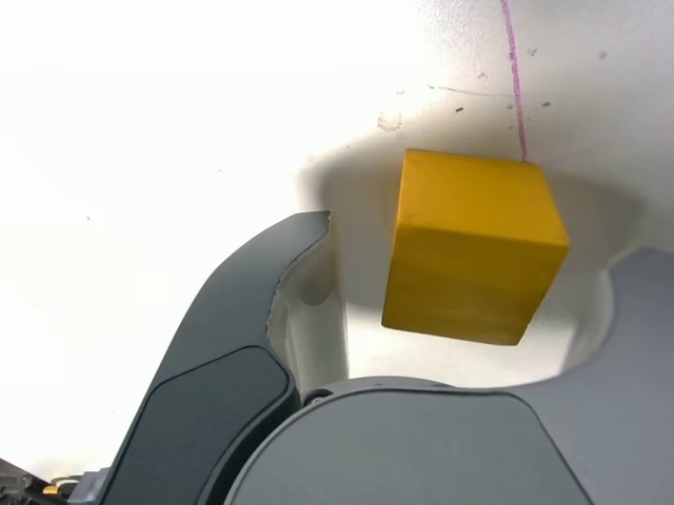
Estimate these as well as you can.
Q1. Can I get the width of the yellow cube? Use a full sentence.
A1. Edge to edge, the yellow cube spans 3.8 centimeters.

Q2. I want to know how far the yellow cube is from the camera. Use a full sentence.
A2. Along the camera's viewing axis, the yellow cube is 9.4 centimeters out.

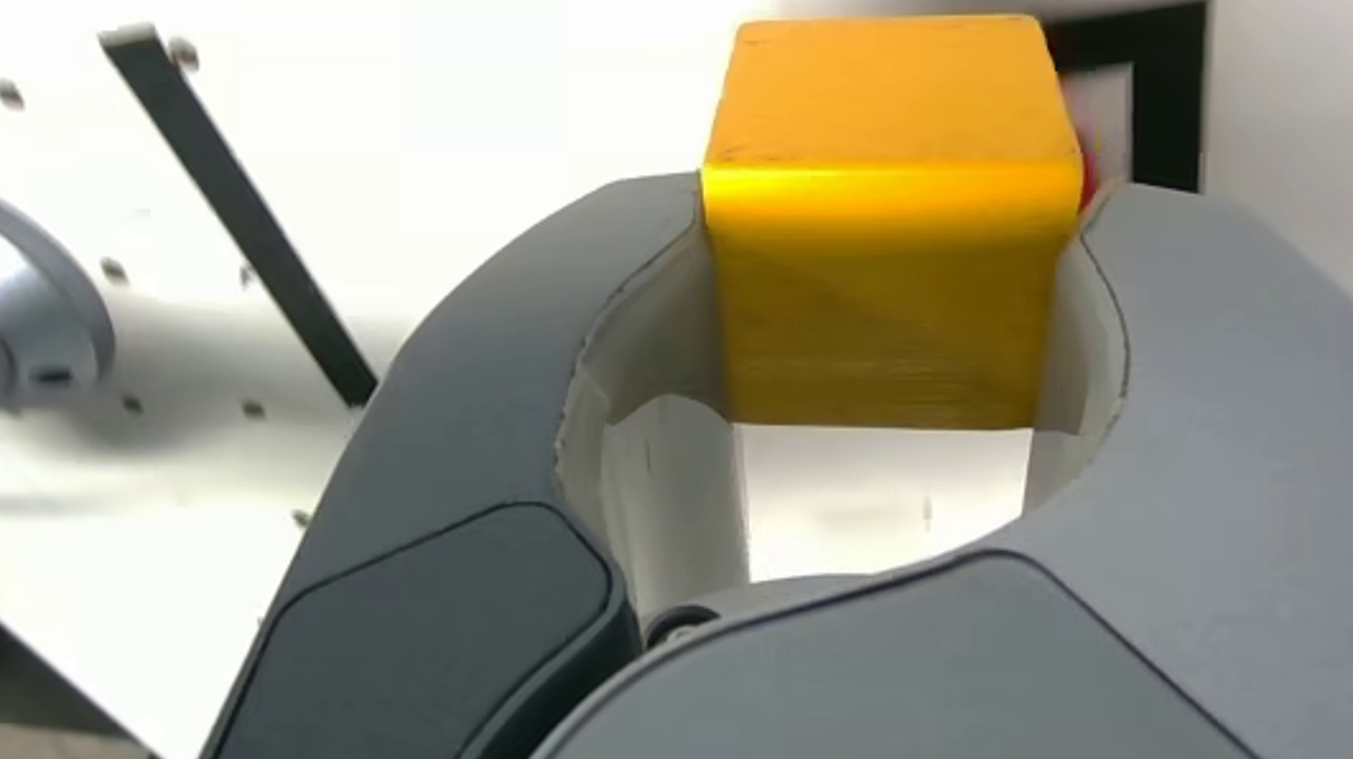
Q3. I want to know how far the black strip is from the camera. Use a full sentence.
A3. Along the camera's viewing axis, the black strip is 31.0 centimeters out.

